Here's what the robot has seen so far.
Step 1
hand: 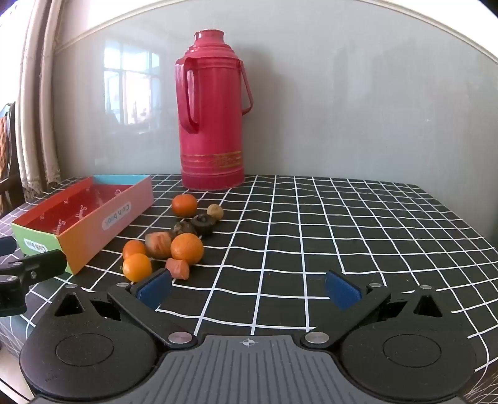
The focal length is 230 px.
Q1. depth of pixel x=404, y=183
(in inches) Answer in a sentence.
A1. Pixel x=404, y=183 sits about 22.1 inches away.

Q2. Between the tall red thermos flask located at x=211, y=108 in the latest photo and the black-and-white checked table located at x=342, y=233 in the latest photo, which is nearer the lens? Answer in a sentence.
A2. The black-and-white checked table sits closer.

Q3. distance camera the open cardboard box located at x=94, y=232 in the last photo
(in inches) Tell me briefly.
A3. Approximately 10.6 inches.

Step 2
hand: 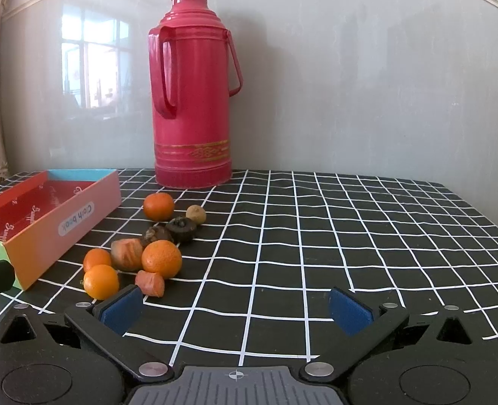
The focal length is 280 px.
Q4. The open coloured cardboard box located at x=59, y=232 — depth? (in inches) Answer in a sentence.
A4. Its depth is about 10.8 inches.

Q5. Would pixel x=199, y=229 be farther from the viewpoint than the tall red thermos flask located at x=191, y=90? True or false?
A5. false

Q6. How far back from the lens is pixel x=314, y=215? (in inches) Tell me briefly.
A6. Maybe 15.6 inches.

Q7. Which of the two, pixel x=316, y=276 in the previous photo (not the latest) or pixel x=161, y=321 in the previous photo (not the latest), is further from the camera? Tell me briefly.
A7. pixel x=316, y=276 in the previous photo (not the latest)

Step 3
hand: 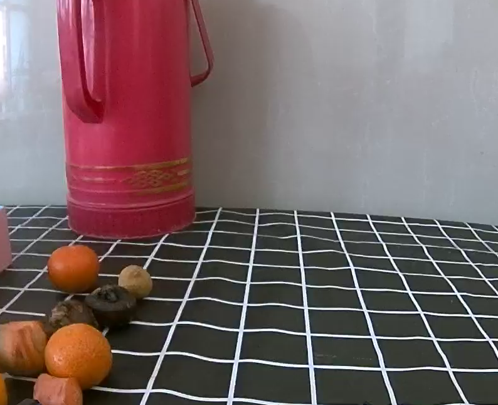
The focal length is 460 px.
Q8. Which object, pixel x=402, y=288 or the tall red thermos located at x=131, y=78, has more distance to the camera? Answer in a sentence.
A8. I'd go with the tall red thermos located at x=131, y=78.

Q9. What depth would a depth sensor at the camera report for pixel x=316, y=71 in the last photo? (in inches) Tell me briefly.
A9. About 23.1 inches from the camera.

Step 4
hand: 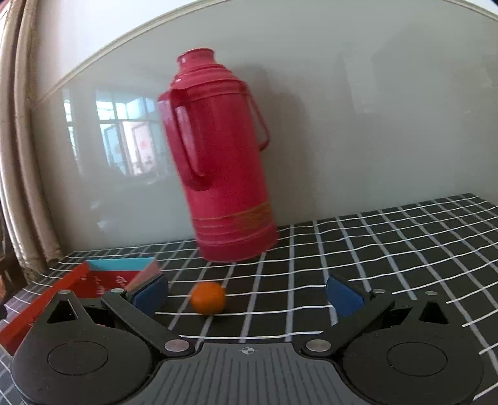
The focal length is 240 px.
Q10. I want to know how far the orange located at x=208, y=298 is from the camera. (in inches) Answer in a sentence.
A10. The depth is 10.0 inches.

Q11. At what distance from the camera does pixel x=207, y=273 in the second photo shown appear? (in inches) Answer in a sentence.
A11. I'd estimate 10.6 inches.

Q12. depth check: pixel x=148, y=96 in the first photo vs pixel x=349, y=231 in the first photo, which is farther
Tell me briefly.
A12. pixel x=148, y=96 in the first photo

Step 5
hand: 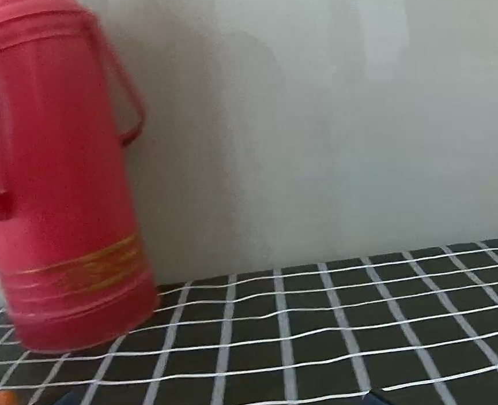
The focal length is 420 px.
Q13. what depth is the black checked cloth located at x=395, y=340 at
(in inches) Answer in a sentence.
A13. The depth is 11.3 inches.

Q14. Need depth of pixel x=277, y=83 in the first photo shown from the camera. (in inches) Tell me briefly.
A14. Maybe 20.4 inches.

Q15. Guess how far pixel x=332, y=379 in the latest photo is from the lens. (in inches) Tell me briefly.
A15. Maybe 10.1 inches.

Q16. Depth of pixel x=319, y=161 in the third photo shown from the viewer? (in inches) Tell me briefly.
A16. Close to 24.0 inches.

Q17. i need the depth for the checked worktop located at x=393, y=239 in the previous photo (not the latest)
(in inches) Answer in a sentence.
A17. It's about 12.9 inches away.

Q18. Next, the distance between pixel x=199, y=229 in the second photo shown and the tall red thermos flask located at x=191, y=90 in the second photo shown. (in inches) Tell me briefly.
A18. 9.3 inches

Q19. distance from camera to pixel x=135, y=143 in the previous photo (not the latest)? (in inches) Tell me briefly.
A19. Somewhere near 20.9 inches.

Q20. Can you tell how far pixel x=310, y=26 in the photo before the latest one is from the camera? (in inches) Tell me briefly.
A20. Close to 15.8 inches.

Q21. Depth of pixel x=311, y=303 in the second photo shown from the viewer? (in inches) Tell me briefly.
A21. 9.1 inches or so.

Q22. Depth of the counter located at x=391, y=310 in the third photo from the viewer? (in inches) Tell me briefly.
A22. 13.9 inches, roughly.

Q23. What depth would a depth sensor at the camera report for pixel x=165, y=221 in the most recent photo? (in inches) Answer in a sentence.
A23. The camera is 18.4 inches from pixel x=165, y=221 in the most recent photo.

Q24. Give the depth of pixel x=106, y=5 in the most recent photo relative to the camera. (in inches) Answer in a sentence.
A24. The camera is 16.8 inches from pixel x=106, y=5 in the most recent photo.

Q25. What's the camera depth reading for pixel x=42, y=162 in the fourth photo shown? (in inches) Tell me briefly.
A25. 23.6 inches.

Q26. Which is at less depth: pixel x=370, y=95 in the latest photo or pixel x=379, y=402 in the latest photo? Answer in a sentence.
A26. Pixel x=379, y=402 in the latest photo is in front.

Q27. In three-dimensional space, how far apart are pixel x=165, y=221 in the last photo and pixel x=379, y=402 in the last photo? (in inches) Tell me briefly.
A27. About 15.1 inches, straight-line.

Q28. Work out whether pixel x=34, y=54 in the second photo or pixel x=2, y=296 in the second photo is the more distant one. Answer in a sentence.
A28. It would be pixel x=34, y=54 in the second photo.

